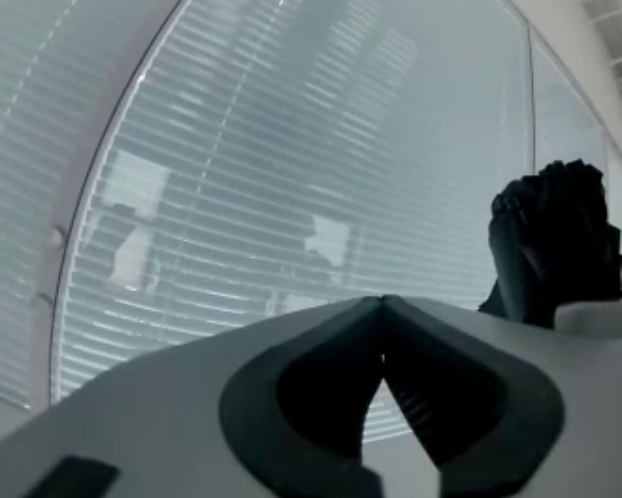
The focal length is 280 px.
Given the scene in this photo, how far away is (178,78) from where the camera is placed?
0.419m

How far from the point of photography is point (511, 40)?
73.5cm

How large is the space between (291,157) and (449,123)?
45.2 centimetres

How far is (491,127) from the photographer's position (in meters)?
0.704

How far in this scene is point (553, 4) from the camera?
894 mm

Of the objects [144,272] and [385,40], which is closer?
[144,272]

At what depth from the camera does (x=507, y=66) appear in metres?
0.728

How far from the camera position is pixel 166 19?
39.2cm

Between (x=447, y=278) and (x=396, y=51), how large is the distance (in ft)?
1.940

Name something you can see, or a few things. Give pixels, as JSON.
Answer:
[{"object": "umbrella", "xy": [555, 242]}]

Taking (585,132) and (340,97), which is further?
(585,132)

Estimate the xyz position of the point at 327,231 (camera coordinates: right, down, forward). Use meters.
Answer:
(0.029, -0.033, 0.544)

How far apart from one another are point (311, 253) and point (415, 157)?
0.329m

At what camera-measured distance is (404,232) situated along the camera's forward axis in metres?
0.611

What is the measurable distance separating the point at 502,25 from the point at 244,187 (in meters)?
1.151

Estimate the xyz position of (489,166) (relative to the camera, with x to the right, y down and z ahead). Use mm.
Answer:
(523, -226, 706)

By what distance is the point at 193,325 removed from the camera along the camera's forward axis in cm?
47.7

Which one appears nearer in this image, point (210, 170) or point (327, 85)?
point (210, 170)
